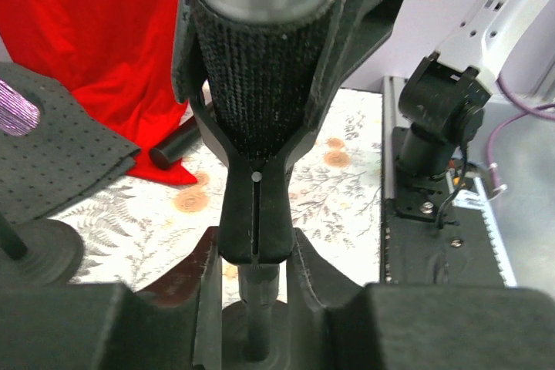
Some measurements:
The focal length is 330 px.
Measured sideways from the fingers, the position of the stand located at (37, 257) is 23.0 centimetres to the left.
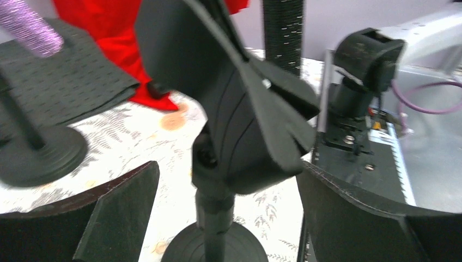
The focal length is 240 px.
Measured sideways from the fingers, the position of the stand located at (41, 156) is 25.3 centimetres to the left.
